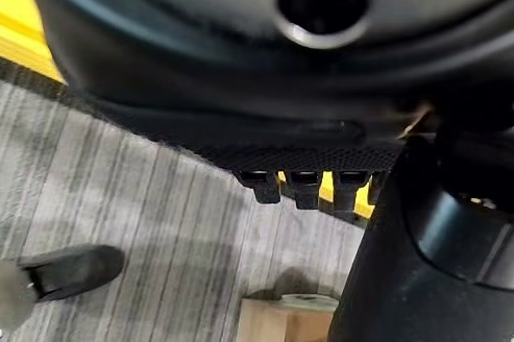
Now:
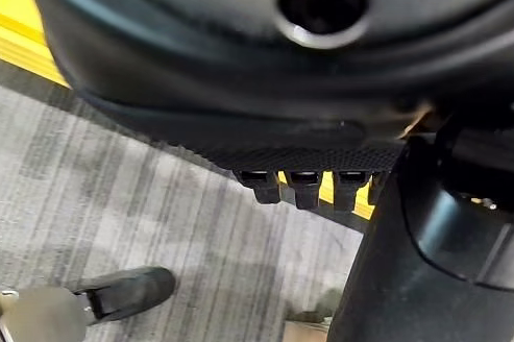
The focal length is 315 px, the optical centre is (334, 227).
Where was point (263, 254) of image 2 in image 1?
[218, 232]
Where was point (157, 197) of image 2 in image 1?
[103, 172]
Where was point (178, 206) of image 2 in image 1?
[126, 182]
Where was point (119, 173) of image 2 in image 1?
[59, 146]
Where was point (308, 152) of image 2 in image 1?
on the gripper
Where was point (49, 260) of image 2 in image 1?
out of view
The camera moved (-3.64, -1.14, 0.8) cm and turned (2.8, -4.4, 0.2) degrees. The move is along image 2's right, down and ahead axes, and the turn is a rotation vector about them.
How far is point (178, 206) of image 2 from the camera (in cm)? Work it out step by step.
In image 1: (126, 182)
Lens distortion: small
Corrected for the turn = (126, 182) rotated by (-2.8, 4.4, -0.2) degrees = (160, 200)
Disparity in x = 160 - 178 = -18 px
Pixels from centre = 160 - 334 = -174 px
Depth = (focal length * move right - pixels from centre * move ahead) / disparity = (315 * (-3.64) - (-174) * 0.8) / (-18) = (-1146.6 - (-139.2)) / (-18) = -1007.4 / (-18) = 56.0 cm
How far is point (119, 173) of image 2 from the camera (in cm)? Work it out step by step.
In image 1: (59, 146)
Lens distortion: small
Corrected for the turn = (59, 146) rotated by (-2.8, 4.4, -0.2) degrees = (101, 167)
Disparity in x = 101 - 119 = -18 px
Pixels from centre = 101 - 334 = -233 px
Depth = (focal length * move right - pixels from centre * move ahead) / disparity = (315 * (-3.64) - (-233) * 0.8) / (-18) = (-1146.6 - (-186.4)) / (-18) = -960.2 / (-18) = 53.3 cm
